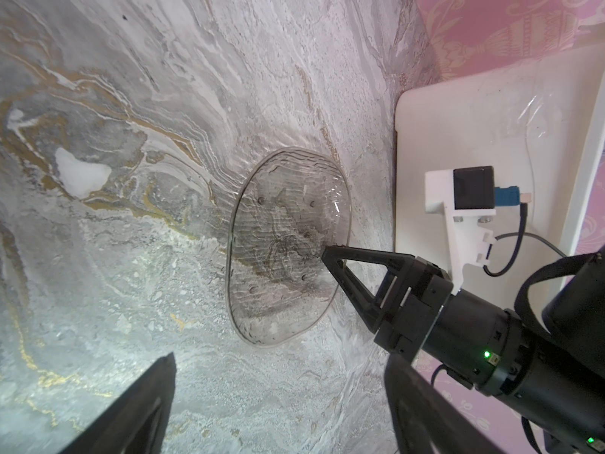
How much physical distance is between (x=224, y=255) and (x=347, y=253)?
0.387 ft

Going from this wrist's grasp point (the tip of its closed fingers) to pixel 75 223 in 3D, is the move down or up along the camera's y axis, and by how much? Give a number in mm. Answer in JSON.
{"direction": "up", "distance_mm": 51}

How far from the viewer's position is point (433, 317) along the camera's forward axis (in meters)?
0.181

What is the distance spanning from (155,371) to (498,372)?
0.210 meters

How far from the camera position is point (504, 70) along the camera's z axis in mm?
269

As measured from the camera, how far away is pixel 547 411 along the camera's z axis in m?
0.174

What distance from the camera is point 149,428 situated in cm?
7.7

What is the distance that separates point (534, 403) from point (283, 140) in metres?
0.233

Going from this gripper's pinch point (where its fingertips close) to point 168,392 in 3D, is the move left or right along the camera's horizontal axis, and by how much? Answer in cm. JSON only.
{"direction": "left", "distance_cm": 3.8}

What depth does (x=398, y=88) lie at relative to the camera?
0.341m

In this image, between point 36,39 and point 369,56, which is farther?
point 369,56

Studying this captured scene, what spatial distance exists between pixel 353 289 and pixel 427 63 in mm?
360

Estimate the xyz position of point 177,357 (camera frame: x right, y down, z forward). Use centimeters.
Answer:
(-8.1, 7.8, 15.9)

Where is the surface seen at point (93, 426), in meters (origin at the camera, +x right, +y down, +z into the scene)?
(-0.052, 0.046, 0.060)

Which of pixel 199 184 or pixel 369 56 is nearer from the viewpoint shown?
pixel 199 184

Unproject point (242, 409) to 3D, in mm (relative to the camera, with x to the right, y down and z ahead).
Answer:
(-51, 143, 213)

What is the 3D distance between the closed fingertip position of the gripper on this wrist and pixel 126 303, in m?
0.093

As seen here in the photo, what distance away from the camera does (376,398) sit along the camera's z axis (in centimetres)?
46.9

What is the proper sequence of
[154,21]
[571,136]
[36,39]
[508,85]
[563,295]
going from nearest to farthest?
[36,39]
[154,21]
[563,295]
[571,136]
[508,85]

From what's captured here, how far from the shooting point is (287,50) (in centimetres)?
18.9

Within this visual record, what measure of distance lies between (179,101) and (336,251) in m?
0.175

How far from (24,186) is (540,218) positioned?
1.284 feet

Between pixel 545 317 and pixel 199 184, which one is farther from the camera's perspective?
pixel 545 317

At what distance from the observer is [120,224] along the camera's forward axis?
0.121m

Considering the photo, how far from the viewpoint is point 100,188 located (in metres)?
0.112

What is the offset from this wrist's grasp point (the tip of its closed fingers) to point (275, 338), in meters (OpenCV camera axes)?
(-0.016, 0.044, 0.136)

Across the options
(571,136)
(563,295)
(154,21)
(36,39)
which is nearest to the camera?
(36,39)
